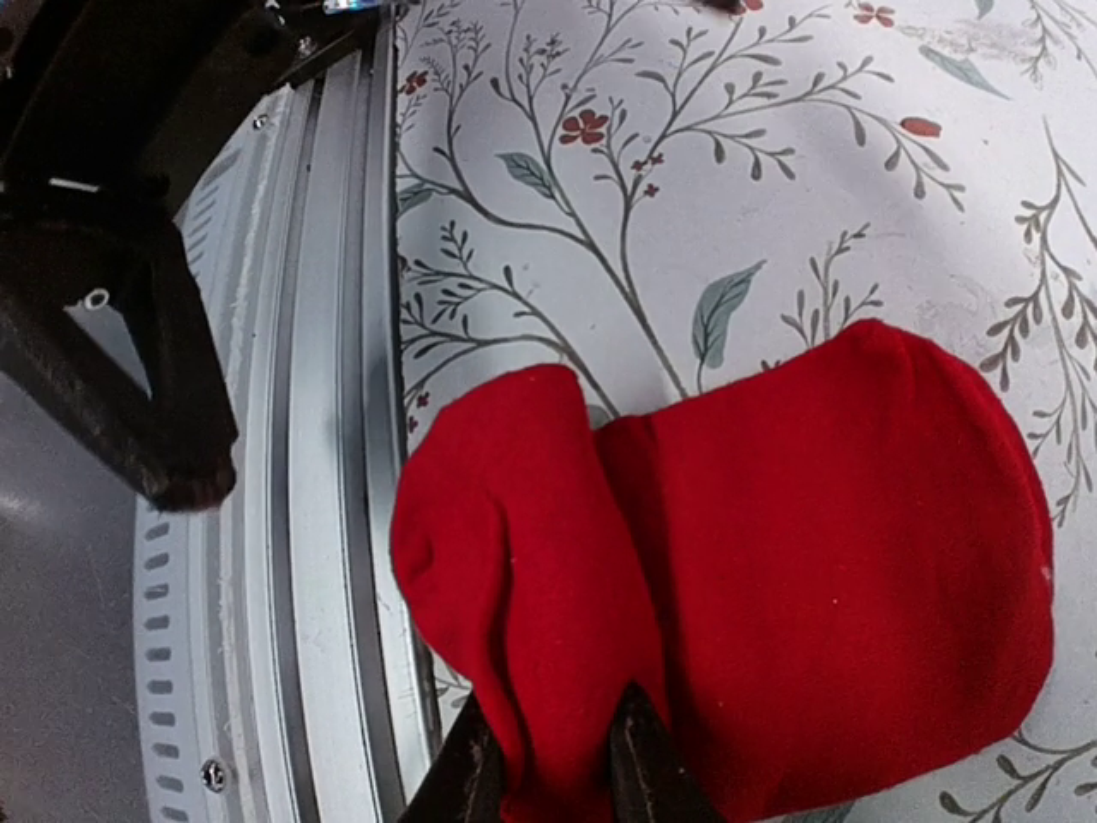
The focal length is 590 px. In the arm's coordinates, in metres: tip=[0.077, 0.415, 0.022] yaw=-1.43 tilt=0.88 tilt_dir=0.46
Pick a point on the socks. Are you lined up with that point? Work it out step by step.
Socks: pixel (823, 568)
Where the gripper would land, going straight down: (558, 706)
Gap right in the image ≈ 0.047 m
Gap up in the image ≈ 0.022 m
Image right, in the arm's axes = (cos(yaw), sin(yaw)) = (cos(-1.43), sin(-1.43)) = (0.140, -0.990)
Image up, in the arm's axes = (-sin(yaw), cos(yaw)) = (0.990, 0.140)
Move = gap right × image right + gap up × image up = 0.047 × (0.140, -0.990) + 0.022 × (0.990, 0.140) = (0.028, -0.043) m
Target = tip + move = (0.077, 0.415) + (0.028, -0.043) = (0.105, 0.372) m
Distance to move = √(0.028² + (-0.043)²) = 0.051 m
Lined up (within 0.02 m)? 0.051 ≥ 0.02, so no
